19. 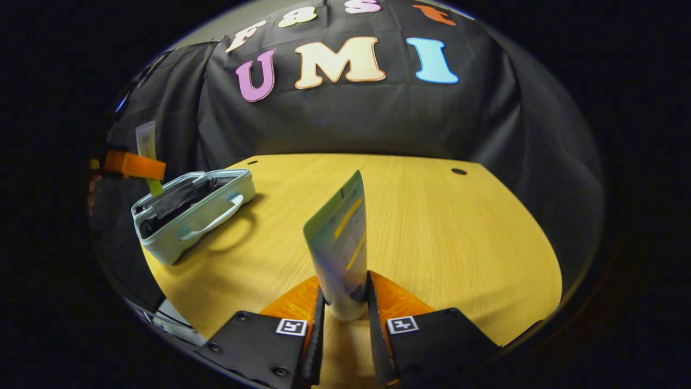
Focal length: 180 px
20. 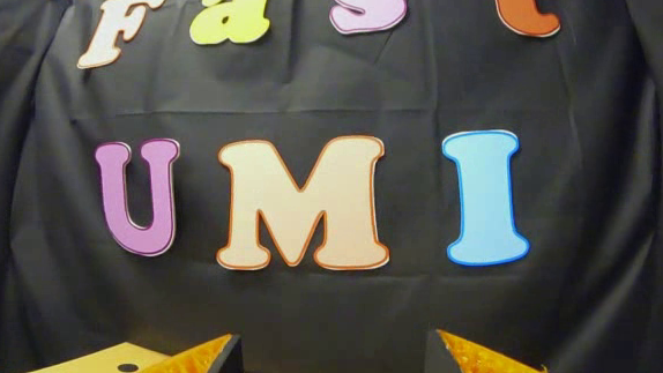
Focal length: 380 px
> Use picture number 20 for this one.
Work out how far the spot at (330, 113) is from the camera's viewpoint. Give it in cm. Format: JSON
{"estimate_cm": 80.1}
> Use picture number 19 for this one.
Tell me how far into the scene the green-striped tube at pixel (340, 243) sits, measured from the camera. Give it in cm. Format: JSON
{"estimate_cm": 8.7}
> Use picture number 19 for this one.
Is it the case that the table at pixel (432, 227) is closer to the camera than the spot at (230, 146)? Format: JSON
{"estimate": true}
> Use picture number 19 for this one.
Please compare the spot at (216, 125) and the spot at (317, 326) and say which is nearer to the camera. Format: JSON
{"estimate": "spot at (317, 326)"}
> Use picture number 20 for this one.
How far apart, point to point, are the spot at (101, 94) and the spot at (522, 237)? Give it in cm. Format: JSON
{"estimate_cm": 116.3}
